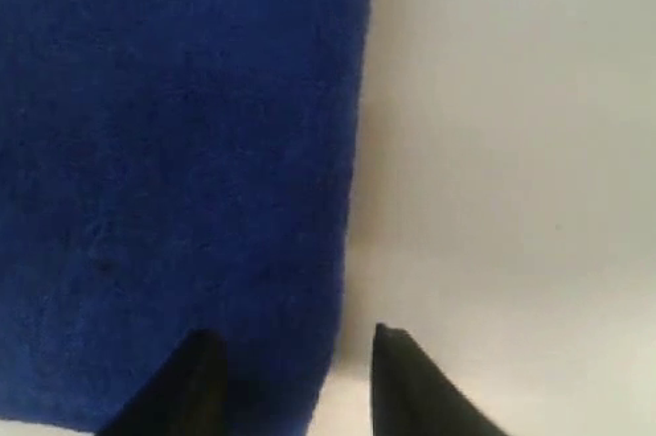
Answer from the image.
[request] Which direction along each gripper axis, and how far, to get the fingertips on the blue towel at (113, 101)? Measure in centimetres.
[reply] 3.4 cm to the left / 4.8 cm up / 1.7 cm forward.
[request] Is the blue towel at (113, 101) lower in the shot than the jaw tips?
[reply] No.
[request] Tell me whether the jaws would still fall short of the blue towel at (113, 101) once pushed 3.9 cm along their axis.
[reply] No.
